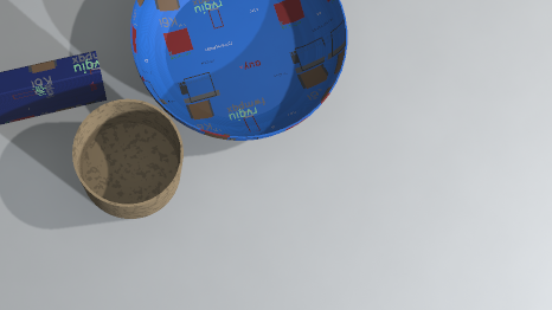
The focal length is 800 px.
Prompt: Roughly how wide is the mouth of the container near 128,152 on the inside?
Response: 2.6 inches

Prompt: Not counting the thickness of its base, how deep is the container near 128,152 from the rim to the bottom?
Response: 1.9 inches

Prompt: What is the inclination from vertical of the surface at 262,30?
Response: 90°

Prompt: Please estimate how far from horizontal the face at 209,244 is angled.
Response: 0°

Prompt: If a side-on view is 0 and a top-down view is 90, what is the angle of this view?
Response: 74°

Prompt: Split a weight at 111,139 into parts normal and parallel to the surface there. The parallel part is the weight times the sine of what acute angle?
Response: 0°

